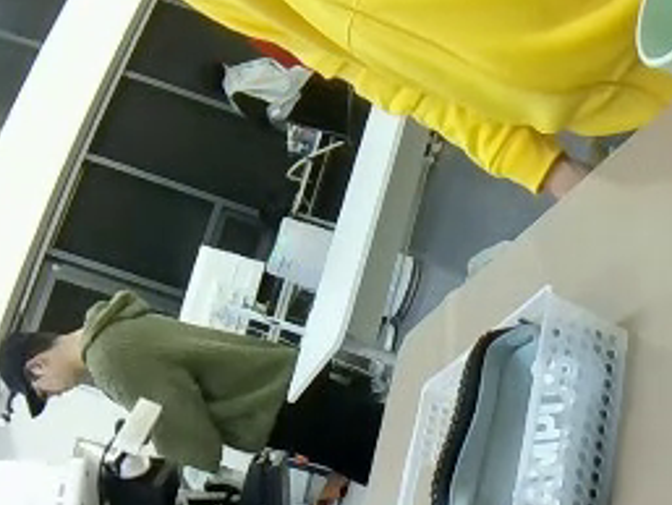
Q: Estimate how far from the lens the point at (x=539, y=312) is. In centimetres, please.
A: ~67.8 centimetres.
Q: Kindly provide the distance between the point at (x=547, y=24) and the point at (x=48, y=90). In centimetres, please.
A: ~636.0 centimetres.
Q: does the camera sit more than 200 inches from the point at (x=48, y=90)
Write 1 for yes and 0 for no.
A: 1
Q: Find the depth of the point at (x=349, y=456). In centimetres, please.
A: ~259.3 centimetres.
